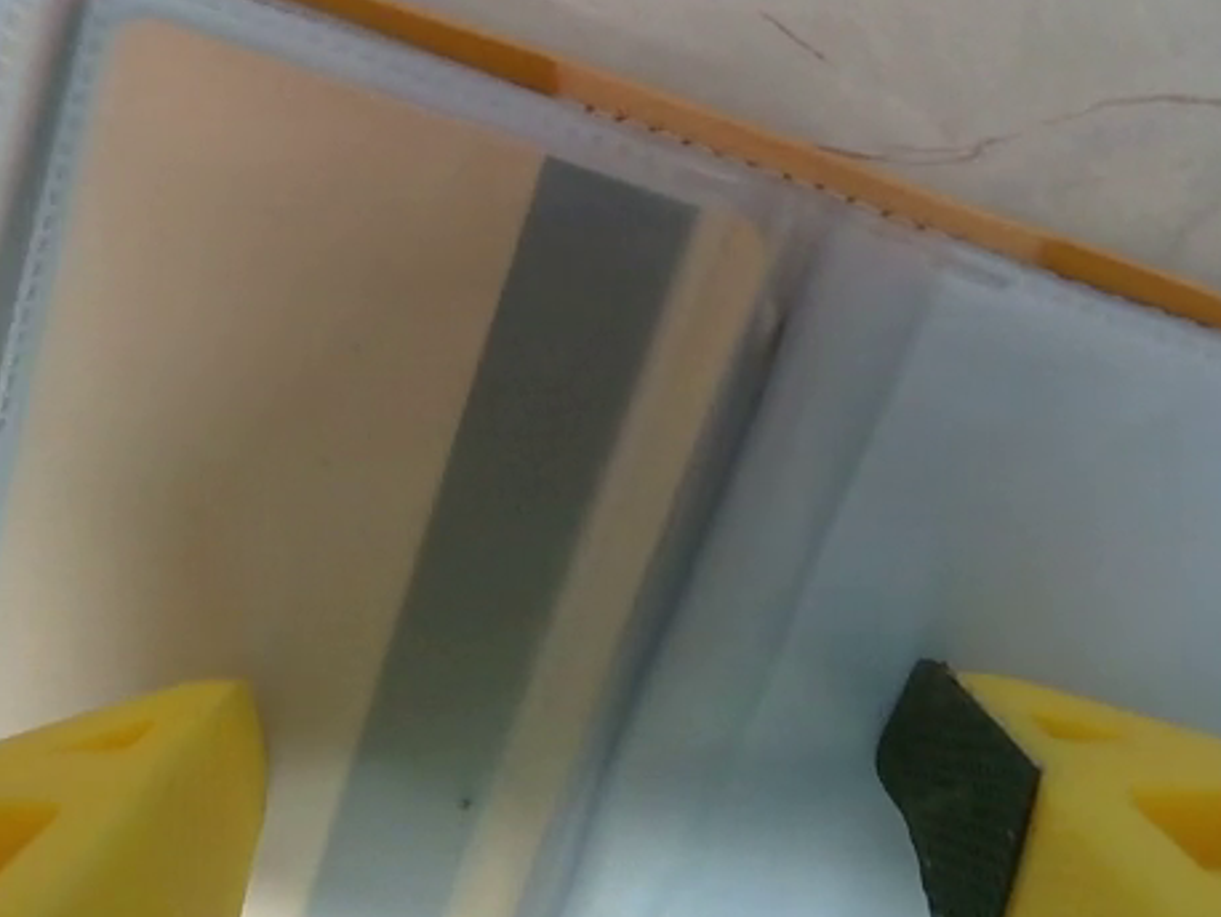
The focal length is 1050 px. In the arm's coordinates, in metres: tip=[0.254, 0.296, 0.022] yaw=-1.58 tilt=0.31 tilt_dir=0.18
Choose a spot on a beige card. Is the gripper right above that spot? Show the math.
Beige card: at (398, 494)
Spot straight below the gripper: (590, 705)
Error right in the picture ~ -0.016 m
Error up in the picture ~ 0.021 m
Picture right, in the arm's axes = (cos(yaw), sin(yaw)) = (cos(-1.58), sin(-1.58)) = (-0.009, -1.000)
Picture up, in the arm's axes = (-sin(yaw), cos(yaw)) = (1.000, -0.009)
Move = error right * picture right + error up * picture up = -0.016 * (-0.009, -1.000) + 0.021 * (1.000, -0.009) = (0.021, 0.016) m
Target = tip + move = (0.254, 0.296) + (0.021, 0.016) = (0.275, 0.312) m
Length of the move = sqrt(0.021**2 + 0.016**2) = 0.026 m
Lined up (within 0.02 m)? 0.026 >= 0.02, so no
